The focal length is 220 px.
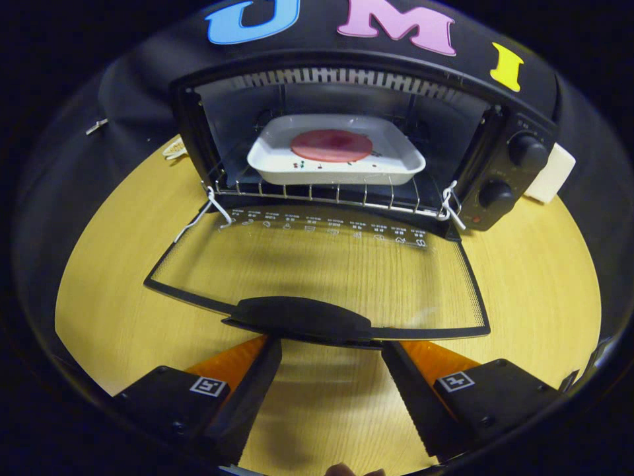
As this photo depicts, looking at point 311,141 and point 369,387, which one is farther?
point 311,141

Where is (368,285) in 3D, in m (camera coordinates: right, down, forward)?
(0.046, 0.049, 0.186)

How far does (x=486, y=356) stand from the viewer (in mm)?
126

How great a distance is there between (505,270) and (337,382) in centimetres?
23.8

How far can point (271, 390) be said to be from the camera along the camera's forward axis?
0.132 meters

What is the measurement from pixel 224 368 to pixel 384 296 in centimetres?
14.4

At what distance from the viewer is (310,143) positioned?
0.192 meters

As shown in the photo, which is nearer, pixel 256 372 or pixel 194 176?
pixel 256 372

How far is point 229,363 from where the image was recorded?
9.5cm

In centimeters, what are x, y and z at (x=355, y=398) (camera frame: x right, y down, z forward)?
(2.7, 14.5, 12.2)

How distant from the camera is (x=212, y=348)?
156mm

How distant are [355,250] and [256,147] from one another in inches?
5.75

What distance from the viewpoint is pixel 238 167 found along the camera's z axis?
0.220 meters

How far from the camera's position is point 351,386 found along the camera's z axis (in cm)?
13.1

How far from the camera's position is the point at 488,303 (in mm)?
164

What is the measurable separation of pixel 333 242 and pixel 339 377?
0.479 feet

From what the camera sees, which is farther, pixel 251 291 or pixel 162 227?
pixel 162 227
